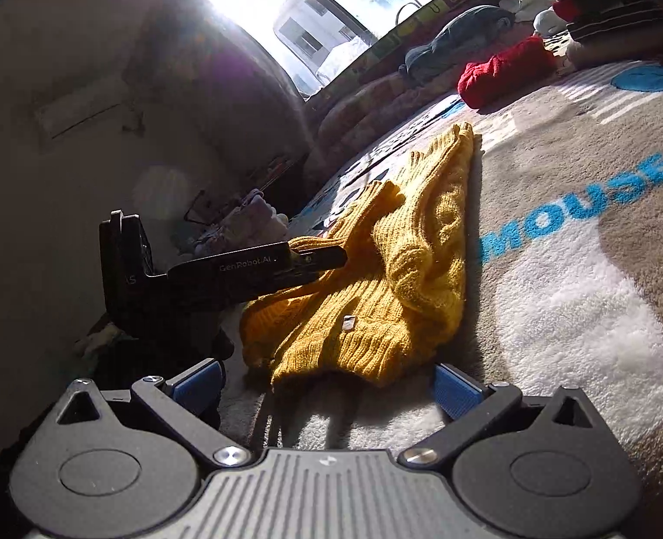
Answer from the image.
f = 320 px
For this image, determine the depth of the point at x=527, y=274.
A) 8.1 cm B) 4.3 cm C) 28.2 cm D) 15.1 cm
D)
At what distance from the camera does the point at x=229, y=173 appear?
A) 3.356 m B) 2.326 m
B)
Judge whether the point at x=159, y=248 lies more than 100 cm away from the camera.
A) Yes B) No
A)
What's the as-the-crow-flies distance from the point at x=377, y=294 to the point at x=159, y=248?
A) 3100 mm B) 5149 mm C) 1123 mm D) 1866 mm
D)
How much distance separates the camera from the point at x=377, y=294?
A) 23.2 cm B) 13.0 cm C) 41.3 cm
A)
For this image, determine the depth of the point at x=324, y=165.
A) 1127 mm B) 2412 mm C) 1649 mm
C)
